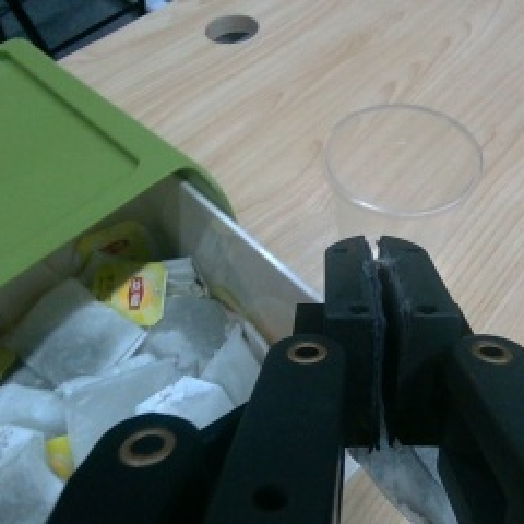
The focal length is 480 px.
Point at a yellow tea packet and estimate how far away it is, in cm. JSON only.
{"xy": [129, 282], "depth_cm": 20.7}
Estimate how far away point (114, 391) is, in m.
0.169
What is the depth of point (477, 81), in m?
0.388
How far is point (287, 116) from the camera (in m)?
0.367
